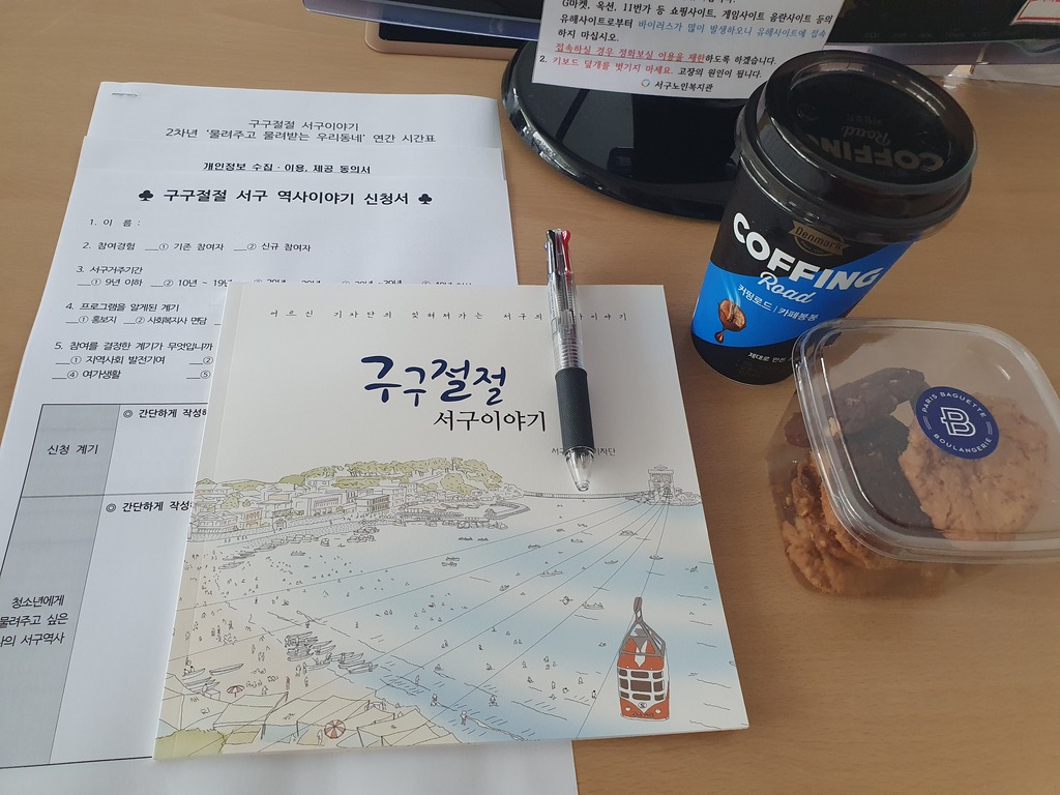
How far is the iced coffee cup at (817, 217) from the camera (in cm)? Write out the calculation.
Endpoints: (695, 349), (954, 97)
Real size ≈ 14.8 cm
Size in the image = sqrt((954 - 695)^2 + (349 - 97)^2) = 361 px
Focal length ≈ 800 px
Depth = focal length * real size / size in the image = 800 * 14.8 / 361 = 32.8 cm
